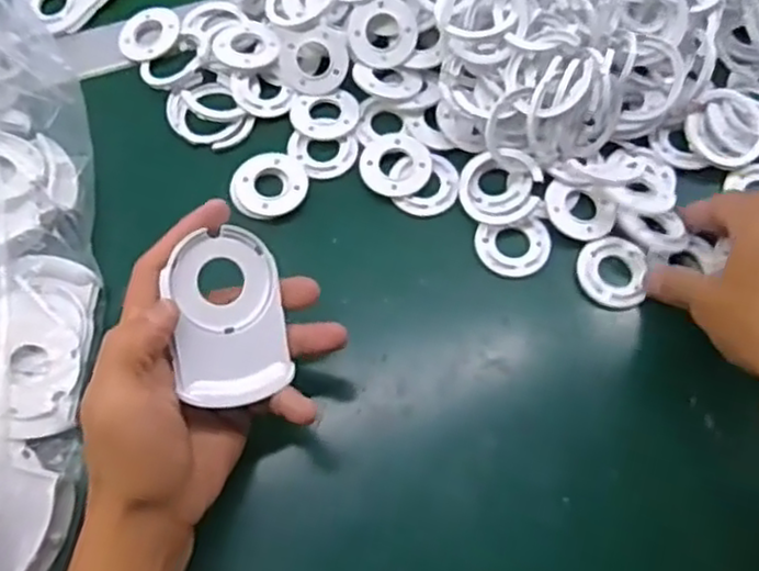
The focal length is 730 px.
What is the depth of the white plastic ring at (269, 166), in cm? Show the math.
Opposite edges: (229, 186), (308, 186)
True span ≈ 4.9 cm
Apparent span = 308 - 229 = 79 px
Distance from the camera = focal length · true span / apparent span = 730 · 4.9 / 79 = 45.3 cm
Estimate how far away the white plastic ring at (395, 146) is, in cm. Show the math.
Opposite edges: (358, 166), (432, 166)
True span ≈ 4.7 cm
Apparent span = 432 - 358 = 74 px
Distance from the camera = focal length · true span / apparent span = 730 · 4.7 / 74 = 46.4 cm
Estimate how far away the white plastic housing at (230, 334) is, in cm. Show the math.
Opposite edges: (204, 228), (234, 408)
True span ≈ 8.9 cm
Apparent span = √((234 - 204)² + (408 - 228)²) = 182 px
Distance from the camera = focal length · true span / apparent span = 730 · 8.9 / 182 = 35.7 cm
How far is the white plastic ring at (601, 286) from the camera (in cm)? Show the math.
Opposite edges: (613, 236), (613, 309)
True span ≈ 4.3 cm
Apparent span = 309 - 236 = 73 px
Distance from the camera = focal length · true span / apparent span = 730 · 4.3 / 73 = 43.0 cm
